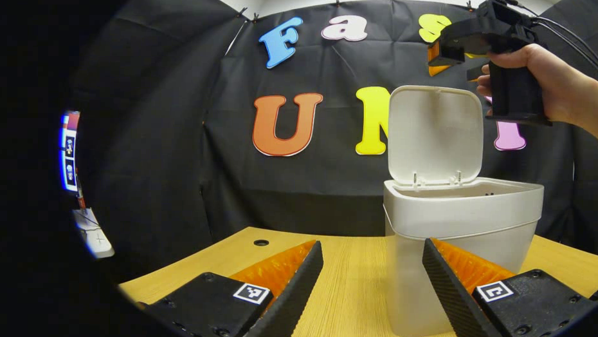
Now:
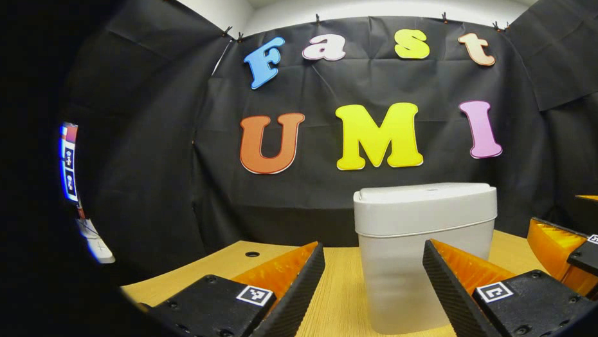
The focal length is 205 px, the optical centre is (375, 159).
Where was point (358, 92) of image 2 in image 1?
[380, 74]
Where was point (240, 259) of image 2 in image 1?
[245, 251]
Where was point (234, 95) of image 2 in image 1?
[248, 74]
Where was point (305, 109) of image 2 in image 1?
[324, 89]
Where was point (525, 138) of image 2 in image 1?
[547, 132]
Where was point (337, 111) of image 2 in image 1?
[358, 93]
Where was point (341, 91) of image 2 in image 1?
[362, 72]
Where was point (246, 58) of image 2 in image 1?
[262, 38]
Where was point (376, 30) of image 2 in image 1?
[399, 13]
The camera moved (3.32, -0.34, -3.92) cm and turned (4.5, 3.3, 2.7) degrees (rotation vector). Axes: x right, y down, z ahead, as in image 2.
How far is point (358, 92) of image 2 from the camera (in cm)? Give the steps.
Match in image 1: (380, 74)
Lens distortion: too large to triangulate
Depth ≈ 81.7 cm
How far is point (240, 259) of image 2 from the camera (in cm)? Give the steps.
Match in image 1: (245, 251)
Lens distortion: too large to triangulate
Depth ≈ 44.9 cm
